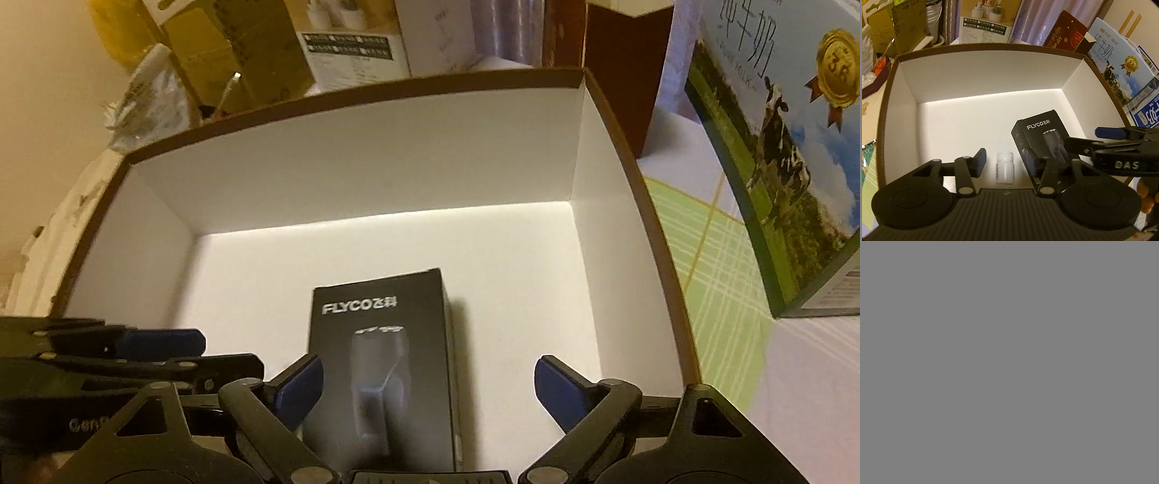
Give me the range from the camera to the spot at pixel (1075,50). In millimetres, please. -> 271 mm.
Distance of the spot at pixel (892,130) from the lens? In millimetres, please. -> 110 mm.
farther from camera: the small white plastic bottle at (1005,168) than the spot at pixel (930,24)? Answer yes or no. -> No.
